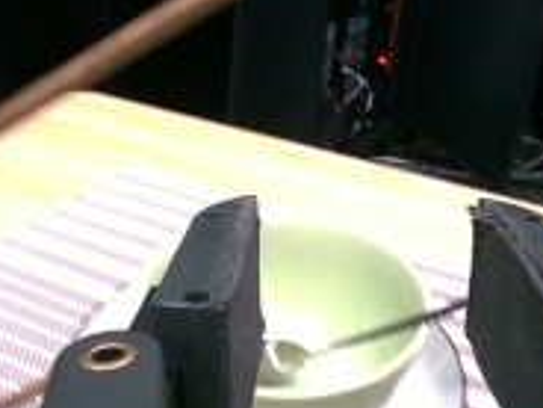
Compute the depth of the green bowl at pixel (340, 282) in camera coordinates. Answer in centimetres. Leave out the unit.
31.1
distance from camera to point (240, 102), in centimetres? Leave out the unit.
171.7
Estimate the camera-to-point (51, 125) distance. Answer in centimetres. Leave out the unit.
59.8
